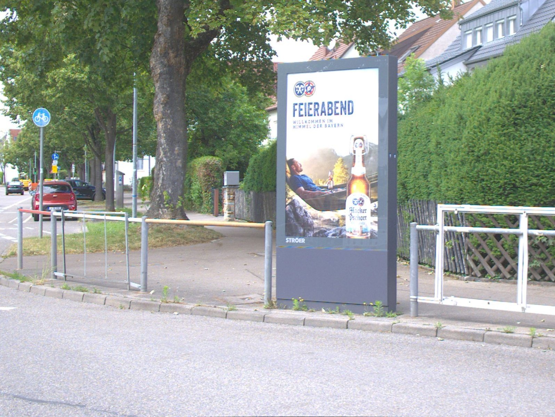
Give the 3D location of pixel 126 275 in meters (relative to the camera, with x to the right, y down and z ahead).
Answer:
(-2.12, 0.92, 16.65)

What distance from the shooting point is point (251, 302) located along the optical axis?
13160 millimetres

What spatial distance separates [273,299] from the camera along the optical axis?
503 inches

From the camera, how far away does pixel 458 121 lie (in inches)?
599

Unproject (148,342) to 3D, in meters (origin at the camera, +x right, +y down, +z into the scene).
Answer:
(-1.17, 1.20, 10.79)

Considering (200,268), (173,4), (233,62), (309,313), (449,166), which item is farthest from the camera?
(233,62)

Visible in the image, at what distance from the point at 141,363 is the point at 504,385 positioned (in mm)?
2964

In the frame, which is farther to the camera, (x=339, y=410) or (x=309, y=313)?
(x=309, y=313)

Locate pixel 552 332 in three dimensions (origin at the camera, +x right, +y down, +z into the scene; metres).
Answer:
(2.46, 1.10, 10.62)

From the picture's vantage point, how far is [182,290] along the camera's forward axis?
570 inches

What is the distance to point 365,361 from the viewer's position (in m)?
9.69

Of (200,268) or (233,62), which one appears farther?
(233,62)

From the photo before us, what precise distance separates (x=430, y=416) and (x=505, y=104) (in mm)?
7391

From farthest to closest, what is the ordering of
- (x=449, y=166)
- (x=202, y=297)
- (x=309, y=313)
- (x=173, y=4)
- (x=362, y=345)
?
(x=173, y=4) → (x=449, y=166) → (x=202, y=297) → (x=309, y=313) → (x=362, y=345)

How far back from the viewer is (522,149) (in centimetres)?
1417

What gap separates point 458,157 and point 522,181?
3.65 ft

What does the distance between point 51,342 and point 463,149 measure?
6.20 m

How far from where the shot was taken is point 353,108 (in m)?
12.0

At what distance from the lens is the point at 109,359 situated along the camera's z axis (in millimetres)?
9956

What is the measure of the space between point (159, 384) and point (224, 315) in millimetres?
3775

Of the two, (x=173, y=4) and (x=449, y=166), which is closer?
(x=449, y=166)

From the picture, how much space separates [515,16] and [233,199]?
59.0ft

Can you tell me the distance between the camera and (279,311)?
41.0 feet
